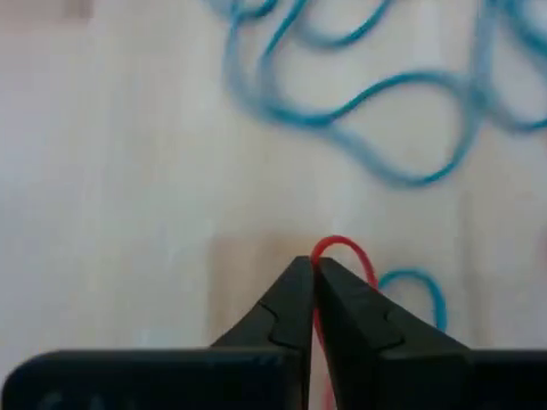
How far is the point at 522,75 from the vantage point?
0.439ft

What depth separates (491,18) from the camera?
0.450ft

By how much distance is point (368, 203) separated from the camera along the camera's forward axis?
127 millimetres

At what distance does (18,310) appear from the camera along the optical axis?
12.2 centimetres

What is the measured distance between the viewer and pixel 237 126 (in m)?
0.131

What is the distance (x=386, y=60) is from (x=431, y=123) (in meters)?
0.028

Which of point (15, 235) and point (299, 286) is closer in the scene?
point (299, 286)

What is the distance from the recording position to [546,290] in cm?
12.3

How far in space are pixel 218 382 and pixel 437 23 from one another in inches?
5.85

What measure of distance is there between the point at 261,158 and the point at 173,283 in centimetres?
5.1

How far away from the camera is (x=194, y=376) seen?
3.5cm

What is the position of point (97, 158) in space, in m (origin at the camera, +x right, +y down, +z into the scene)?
(-0.061, -0.016, 0.129)

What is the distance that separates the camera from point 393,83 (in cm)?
13.3

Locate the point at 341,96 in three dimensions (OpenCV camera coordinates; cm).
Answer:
(2.4, -3.9, 13.3)

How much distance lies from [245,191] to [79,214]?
0.187ft

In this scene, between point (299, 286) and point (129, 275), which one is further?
point (129, 275)

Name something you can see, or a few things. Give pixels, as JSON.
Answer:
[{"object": "red rubber band", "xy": [344, 253]}]

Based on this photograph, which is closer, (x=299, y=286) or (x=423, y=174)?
(x=299, y=286)
